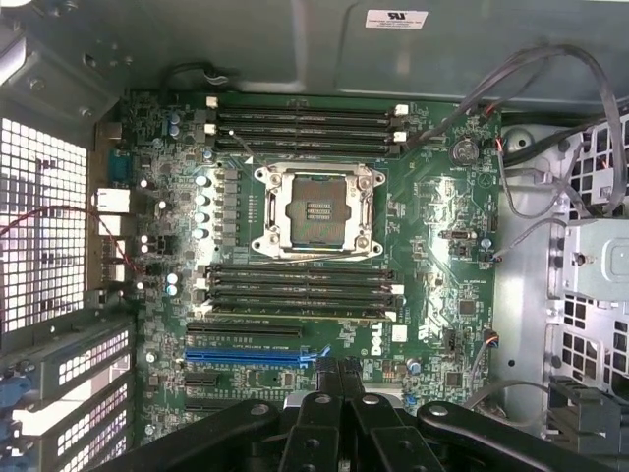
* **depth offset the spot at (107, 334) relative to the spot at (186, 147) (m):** -0.042
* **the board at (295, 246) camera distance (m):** 0.307
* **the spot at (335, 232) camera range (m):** 0.307
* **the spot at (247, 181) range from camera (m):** 0.309
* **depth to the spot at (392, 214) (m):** 0.311
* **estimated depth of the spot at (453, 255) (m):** 0.311
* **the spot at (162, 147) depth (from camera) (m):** 0.309
